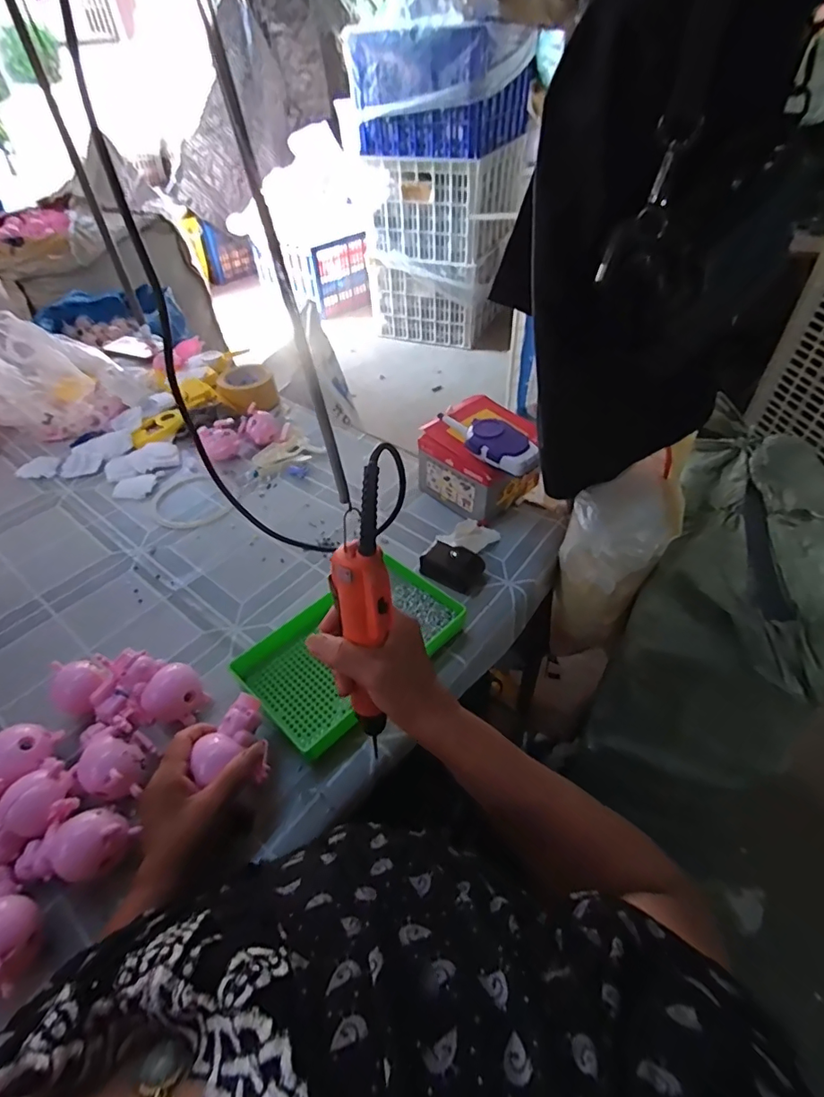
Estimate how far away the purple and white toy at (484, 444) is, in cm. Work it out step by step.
Opposite edges: (445, 413), (529, 473)
Actual span ≈ 14.5 cm
Apparent span = √((529 - 445)² + (473 - 413)²) = 103 px
Focal length ≈ 510 px
Distance from the camera = focal length · actual span / apparent span = 510 · 14.5 / 103 = 71.8 cm
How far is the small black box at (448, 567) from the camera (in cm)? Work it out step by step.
Opposite edges: (420, 556), (481, 584)
Actual span ≈ 9.1 cm
Apparent span = √((481 - 420)² + (584 - 556)²) = 67 px
Distance from the camera = focal length · actual span / apparent span = 510 · 9.1 / 67 = 69.3 cm
